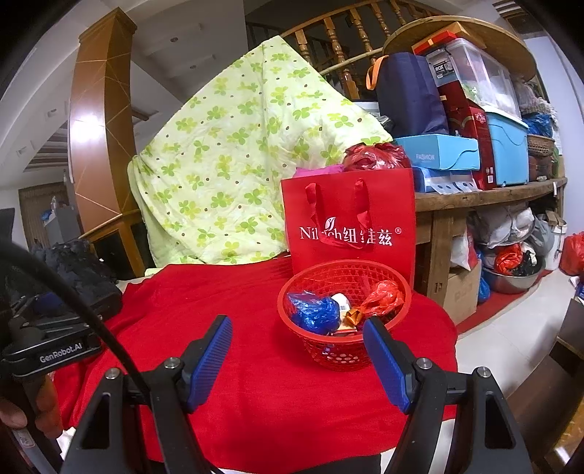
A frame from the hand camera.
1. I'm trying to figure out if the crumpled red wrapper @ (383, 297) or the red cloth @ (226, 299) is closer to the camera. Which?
When the crumpled red wrapper @ (383, 297) and the red cloth @ (226, 299) are compared by distance to the camera, the closer is the crumpled red wrapper.
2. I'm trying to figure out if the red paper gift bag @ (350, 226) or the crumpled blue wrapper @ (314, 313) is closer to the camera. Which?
When the red paper gift bag @ (350, 226) and the crumpled blue wrapper @ (314, 313) are compared by distance to the camera, the closer is the crumpled blue wrapper.
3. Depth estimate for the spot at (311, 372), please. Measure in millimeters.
The spot at (311, 372) sits 391mm from the camera.
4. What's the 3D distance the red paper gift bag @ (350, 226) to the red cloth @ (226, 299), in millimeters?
The distance separating the red paper gift bag @ (350, 226) and the red cloth @ (226, 299) is roughly 478mm.
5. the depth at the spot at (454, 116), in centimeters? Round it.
Relative to the camera, the spot at (454, 116) sits at a depth of 54cm.
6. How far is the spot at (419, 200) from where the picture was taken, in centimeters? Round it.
Relative to the camera, the spot at (419, 200) sits at a depth of 53cm.
